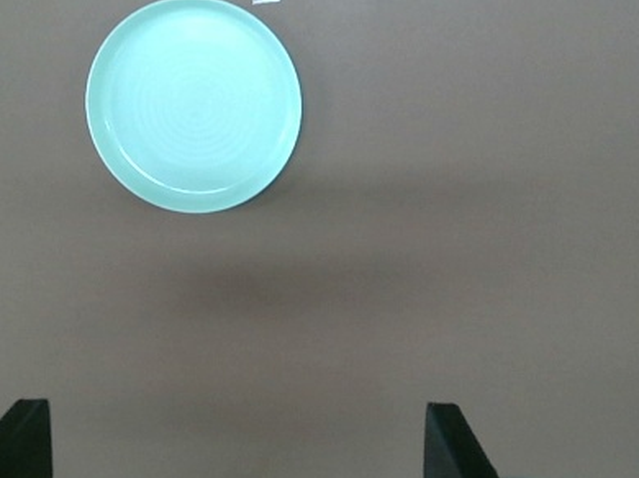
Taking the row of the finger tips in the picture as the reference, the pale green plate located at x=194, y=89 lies above it.
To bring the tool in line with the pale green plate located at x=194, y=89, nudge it left.
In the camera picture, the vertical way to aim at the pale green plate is up.
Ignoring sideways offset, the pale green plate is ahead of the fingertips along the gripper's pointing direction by 40.0 centimeters.
